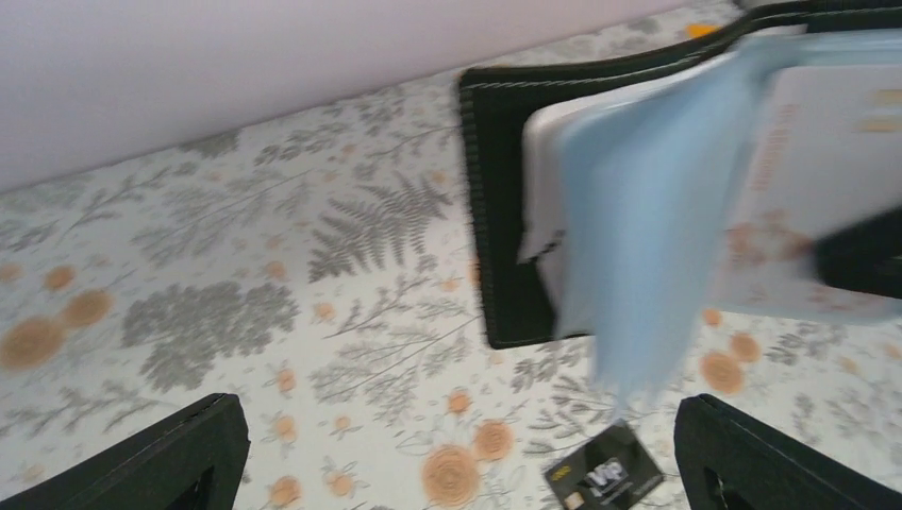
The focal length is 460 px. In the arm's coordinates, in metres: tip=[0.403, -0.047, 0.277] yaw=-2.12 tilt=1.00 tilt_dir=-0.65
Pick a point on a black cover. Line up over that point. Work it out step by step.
Black cover: pixel (502, 92)
Going straight down, the gripper lands at: (406, 502)
Gap right in the image ≈ 0.007 m
Gap up in the image ≈ 0.071 m
Image right, in the arm's axes = (cos(yaw), sin(yaw)) = (cos(-2.12), sin(-2.12)) = (-0.522, -0.853)
Image up, in the arm's axes = (-sin(yaw), cos(yaw)) = (0.853, -0.522)
Move = gap right × image right + gap up × image up = 0.007 × (-0.522, -0.853) + 0.071 × (0.853, -0.522) = (0.057, -0.043) m
New position = tip + move = (0.403, -0.047) + (0.057, -0.043) = (0.460, -0.090) m
Distance to move = √(0.057² + (-0.043)²) = 0.071 m
Lined up before moving (within 0.02 m)? 0.071 ≥ 0.02, so no
